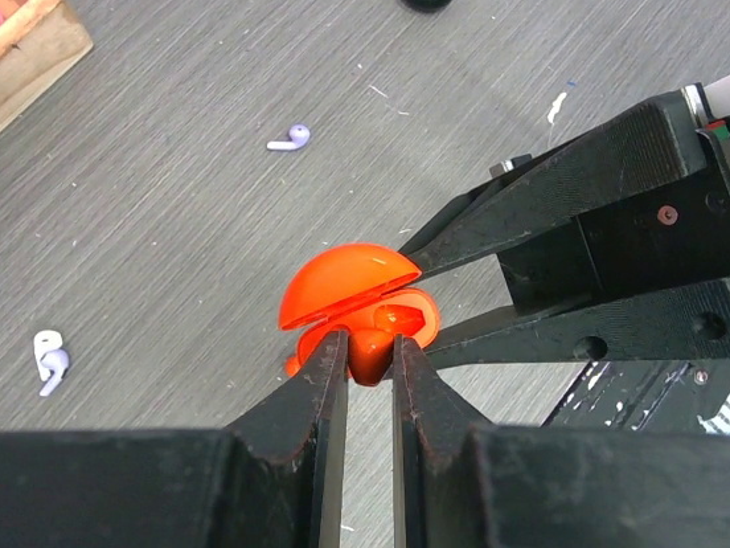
1. The spot at x=479, y=356 and the spot at x=257, y=196: which one is nearer to the camera?
[A] the spot at x=257, y=196
[B] the spot at x=479, y=356
[B] the spot at x=479, y=356
2. Can you see whether the spot at x=127, y=166 or the spot at x=608, y=322 is farther from the camera?
[A] the spot at x=608, y=322
[B] the spot at x=127, y=166
[B] the spot at x=127, y=166
3. What depth does the camera see the spot at x=541, y=381 at?
[A] 10.9 inches
[B] 15.5 inches
[B] 15.5 inches
4. What's the depth of the spot at x=8, y=403 in this frame?
[A] 13.5 inches
[B] 19.2 inches
[A] 13.5 inches
5. Range to the spot at x=291, y=253?
[A] 15.1 inches
[B] 24.1 inches
[C] 38.5 inches
[A] 15.1 inches
